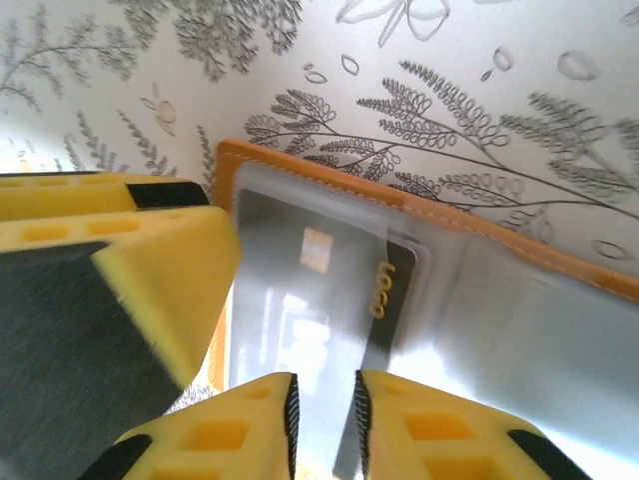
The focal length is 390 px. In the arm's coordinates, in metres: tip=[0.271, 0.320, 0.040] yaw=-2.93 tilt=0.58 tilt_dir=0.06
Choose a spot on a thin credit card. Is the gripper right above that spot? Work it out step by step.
Thin credit card: at (320, 289)
Where the gripper would land: (358, 353)
Error right in the image ~ -0.012 m
Error up in the image ~ 0.016 m
Image right, in the arm's axes = (cos(yaw), sin(yaw)) = (cos(-2.93), sin(-2.93)) = (-0.978, -0.210)
Image up, in the arm's axes = (-sin(yaw), cos(yaw)) = (0.210, -0.978)
Move = error right * image right + error up * image up = -0.012 * (-0.978, -0.210) + 0.016 * (0.210, -0.978) = (0.015, -0.013) m
Target = tip + move = (0.271, 0.320) + (0.015, -0.013) = (0.286, 0.307) m
Distance to move = sqrt(0.015**2 + (-0.013)**2) = 0.01985 m
Lined up (within 0.02 m)? 0.01985 < 0.02, so yes
